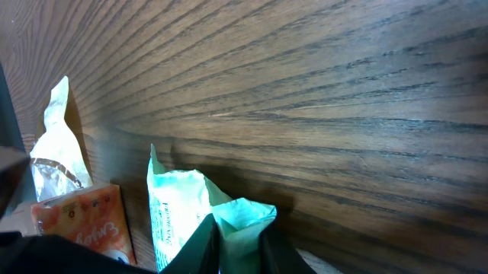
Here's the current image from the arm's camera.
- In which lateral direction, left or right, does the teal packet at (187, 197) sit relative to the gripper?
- left
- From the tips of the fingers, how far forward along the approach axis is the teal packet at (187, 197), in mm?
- roughly 9 mm
